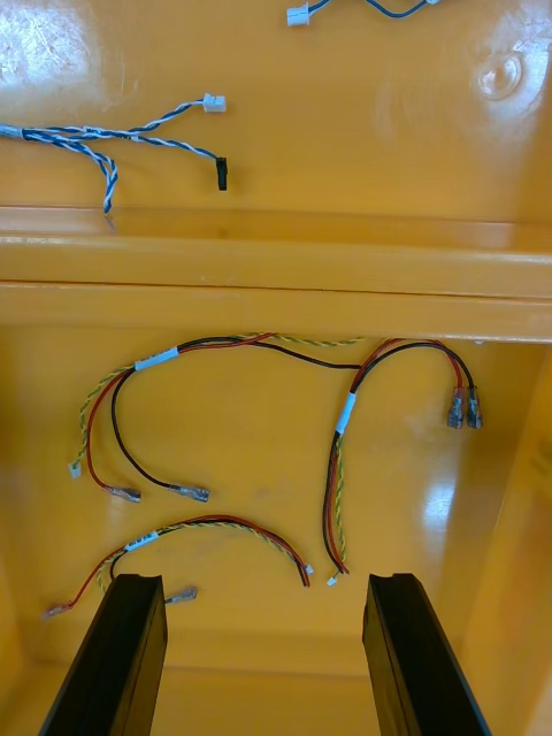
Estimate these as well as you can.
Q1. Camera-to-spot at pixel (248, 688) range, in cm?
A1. 31.0

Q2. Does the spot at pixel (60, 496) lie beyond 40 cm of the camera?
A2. no

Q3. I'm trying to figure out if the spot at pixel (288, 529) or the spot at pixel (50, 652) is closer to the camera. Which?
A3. spot at pixel (288, 529)

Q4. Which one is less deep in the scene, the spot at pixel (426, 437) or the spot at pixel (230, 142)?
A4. spot at pixel (230, 142)

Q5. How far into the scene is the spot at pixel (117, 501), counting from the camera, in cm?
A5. 26.1

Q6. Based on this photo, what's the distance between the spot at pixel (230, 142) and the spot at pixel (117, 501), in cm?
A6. 19.9

